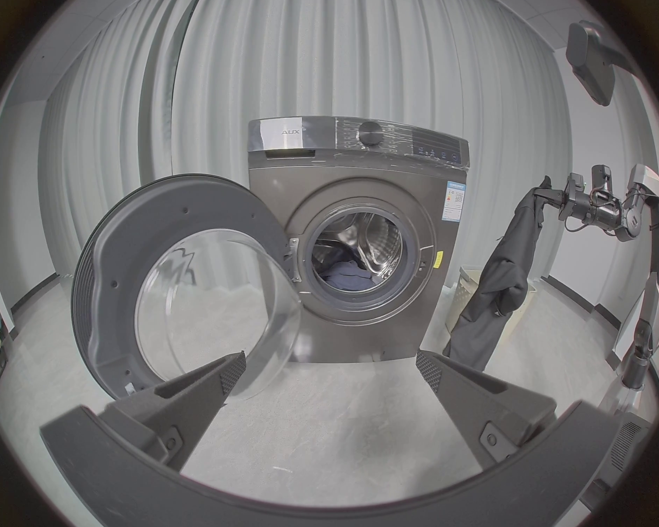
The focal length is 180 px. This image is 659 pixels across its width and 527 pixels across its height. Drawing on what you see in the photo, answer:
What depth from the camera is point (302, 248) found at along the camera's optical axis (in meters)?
0.493

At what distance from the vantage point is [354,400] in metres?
0.548

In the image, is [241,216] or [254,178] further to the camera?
[254,178]

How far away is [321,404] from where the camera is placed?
1.754 feet

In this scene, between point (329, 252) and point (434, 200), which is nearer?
point (434, 200)

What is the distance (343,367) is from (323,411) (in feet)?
0.669

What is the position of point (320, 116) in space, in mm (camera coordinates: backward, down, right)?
(-355, -345, -20)

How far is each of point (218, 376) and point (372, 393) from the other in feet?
2.278

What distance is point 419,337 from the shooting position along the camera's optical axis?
646 mm

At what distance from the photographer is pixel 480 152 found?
2.699 feet

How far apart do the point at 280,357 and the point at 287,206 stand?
35.6 centimetres

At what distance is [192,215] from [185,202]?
0.070 feet

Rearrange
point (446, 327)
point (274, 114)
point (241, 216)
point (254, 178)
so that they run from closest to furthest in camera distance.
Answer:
point (241, 216), point (254, 178), point (274, 114), point (446, 327)

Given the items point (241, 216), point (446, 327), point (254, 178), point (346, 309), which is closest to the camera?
point (241, 216)

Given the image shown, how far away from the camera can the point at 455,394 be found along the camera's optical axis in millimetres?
60

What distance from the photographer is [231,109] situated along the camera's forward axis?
0.707 metres

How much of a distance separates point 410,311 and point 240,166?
107.0 cm

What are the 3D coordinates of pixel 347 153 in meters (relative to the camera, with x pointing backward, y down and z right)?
(-0.384, -0.258, 0.043)

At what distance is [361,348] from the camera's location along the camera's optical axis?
2.143 feet

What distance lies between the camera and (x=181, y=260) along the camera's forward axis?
0.664ft

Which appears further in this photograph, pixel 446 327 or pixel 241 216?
pixel 446 327

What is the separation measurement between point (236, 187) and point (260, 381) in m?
0.360

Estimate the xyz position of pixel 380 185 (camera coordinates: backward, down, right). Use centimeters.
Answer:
(-42.8, -19.8, 12.9)
